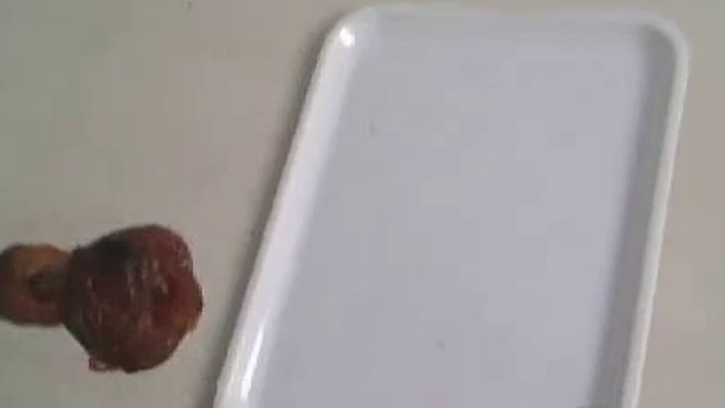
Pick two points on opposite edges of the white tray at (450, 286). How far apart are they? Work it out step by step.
Physical size ~ 19.7 cm
Edges: (277, 196), (653, 291)
Apparent size = sqrt((653 - 277)**2 + (291 - 196)**2) = 388 px
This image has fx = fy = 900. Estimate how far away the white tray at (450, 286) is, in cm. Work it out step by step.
Distance = focal length * physical size / apparent size = 900 * 19.7 / 388 = 45.7 cm
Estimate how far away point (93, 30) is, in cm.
57.3
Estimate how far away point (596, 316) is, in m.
0.410
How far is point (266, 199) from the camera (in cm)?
48.6
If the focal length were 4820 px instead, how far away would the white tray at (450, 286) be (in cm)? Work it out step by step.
Distance = focal length * physical size / apparent size = 4820 * 19.7 / 388 = 244.7 cm
